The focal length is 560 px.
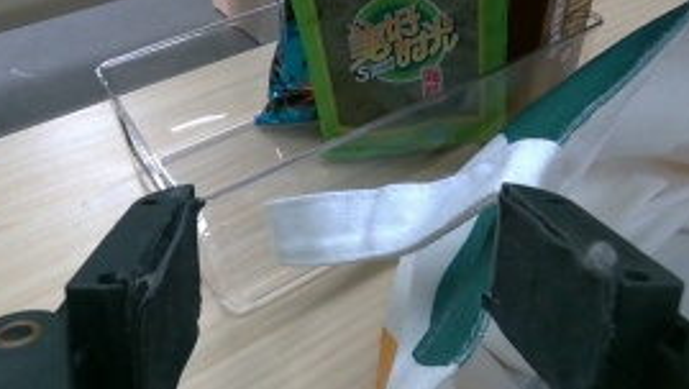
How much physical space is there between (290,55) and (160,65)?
0.085 metres

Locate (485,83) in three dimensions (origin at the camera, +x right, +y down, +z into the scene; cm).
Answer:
(7.3, -5.8, 29.4)

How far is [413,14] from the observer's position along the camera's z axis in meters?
0.282

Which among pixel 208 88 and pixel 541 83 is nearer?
pixel 541 83

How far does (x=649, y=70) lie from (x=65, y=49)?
6.997 ft

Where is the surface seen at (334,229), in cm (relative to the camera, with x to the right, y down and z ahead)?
(-0.4, 1.1, 18.0)

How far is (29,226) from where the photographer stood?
12.93 inches

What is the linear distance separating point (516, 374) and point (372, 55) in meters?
0.172

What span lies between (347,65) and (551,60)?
113mm

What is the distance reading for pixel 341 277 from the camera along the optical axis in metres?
0.291

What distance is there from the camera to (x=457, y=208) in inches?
6.27

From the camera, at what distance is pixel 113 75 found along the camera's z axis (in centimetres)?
32.4

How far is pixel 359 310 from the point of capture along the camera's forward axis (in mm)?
276

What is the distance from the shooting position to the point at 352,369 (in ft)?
0.825

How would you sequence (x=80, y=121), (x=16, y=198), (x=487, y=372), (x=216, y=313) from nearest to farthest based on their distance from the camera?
(x=487, y=372)
(x=216, y=313)
(x=16, y=198)
(x=80, y=121)

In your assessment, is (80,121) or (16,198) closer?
(16,198)

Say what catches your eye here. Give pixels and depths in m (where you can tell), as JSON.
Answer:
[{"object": "packet", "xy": [395, 19], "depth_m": 0.283}, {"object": "clear plastic tray", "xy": [185, 119]}]

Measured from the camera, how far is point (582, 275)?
79 millimetres
